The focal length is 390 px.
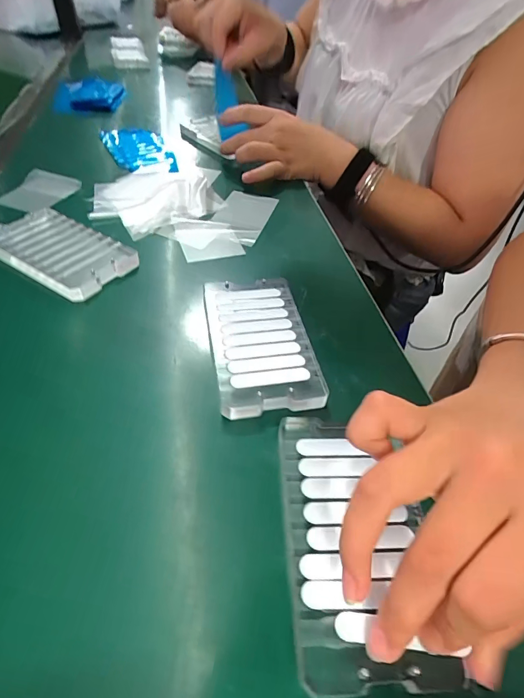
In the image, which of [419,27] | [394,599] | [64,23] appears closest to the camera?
[394,599]

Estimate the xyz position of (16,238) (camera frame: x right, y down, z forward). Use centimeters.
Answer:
(-21.4, -9.6, 33.8)

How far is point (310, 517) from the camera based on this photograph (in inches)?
7.53

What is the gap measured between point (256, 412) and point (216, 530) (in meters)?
0.191

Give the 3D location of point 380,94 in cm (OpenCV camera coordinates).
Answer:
(13.5, -29.0, 44.0)

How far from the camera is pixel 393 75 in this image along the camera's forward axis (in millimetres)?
416

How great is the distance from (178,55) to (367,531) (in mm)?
1199

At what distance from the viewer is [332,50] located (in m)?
0.499

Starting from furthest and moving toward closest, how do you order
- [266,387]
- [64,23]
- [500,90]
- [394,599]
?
[64,23], [500,90], [266,387], [394,599]

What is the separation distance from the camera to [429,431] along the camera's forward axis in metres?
0.160

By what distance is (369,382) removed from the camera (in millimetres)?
269

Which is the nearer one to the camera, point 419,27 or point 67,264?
point 67,264

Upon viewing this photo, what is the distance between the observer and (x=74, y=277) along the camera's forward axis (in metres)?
0.303

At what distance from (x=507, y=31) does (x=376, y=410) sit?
0.414m

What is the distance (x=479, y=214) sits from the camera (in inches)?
16.41

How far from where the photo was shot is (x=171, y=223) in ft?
1.243

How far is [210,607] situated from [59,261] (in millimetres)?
312

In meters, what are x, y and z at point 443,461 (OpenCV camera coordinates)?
(0.070, 0.044, 0.150)

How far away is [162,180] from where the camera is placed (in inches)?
17.56

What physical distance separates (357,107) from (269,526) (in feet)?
1.579

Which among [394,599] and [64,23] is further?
[64,23]

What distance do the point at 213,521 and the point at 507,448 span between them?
0.297 m
